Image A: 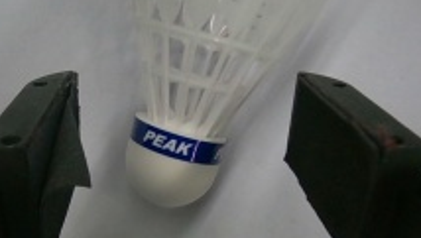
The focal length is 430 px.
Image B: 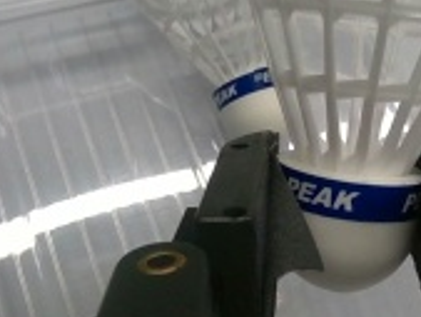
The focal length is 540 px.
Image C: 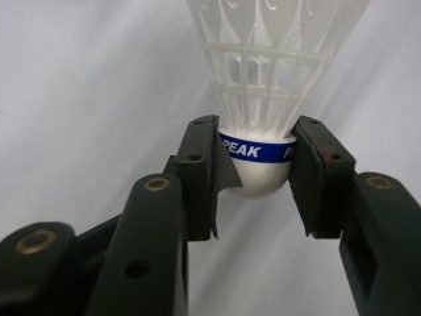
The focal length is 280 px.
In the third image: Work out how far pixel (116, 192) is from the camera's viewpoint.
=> Looks like 13.0 cm.
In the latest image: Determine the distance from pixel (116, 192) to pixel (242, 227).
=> About 5.8 cm, straight-line.
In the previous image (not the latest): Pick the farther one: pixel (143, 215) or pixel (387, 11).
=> I'd go with pixel (143, 215).
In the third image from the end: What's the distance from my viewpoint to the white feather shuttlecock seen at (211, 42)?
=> I'd estimate 9.4 cm.
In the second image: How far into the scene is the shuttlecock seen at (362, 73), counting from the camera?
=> I'd estimate 8.8 cm.
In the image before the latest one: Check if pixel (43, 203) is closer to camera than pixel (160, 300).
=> no
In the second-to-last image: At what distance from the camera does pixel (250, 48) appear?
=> 17.0 cm or so.
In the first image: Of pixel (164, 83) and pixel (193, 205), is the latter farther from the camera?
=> yes
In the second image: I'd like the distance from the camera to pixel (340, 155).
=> The camera is 9.5 cm from pixel (340, 155).
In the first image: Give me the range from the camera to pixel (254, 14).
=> It's roughly 9.2 cm from the lens.
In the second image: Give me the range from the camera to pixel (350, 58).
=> The camera is 8.8 cm from pixel (350, 58).
